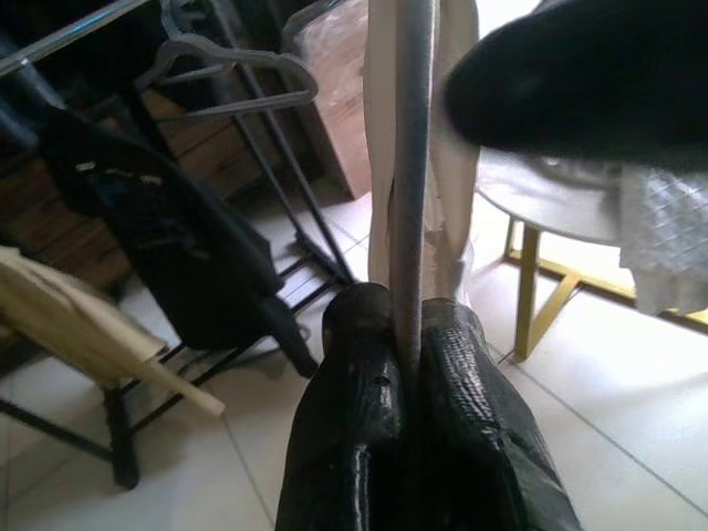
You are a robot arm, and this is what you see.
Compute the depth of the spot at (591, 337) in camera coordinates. 88.4 cm
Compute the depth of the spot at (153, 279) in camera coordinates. 83.0 cm
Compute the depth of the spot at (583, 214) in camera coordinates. 52.5 cm
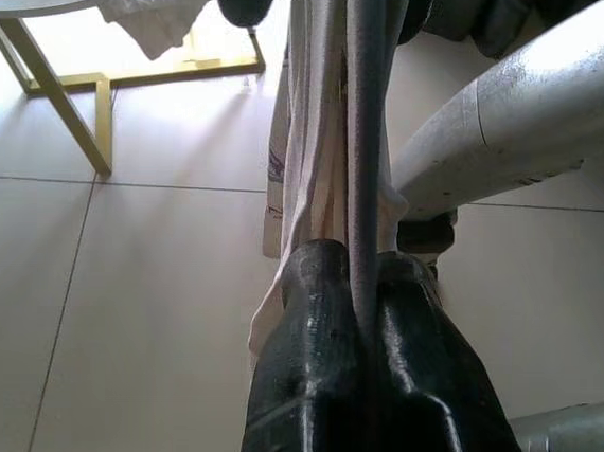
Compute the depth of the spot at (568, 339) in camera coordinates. 80.6 cm
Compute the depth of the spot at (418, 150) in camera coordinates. 39.0 cm
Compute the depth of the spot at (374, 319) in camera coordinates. 6.7 cm
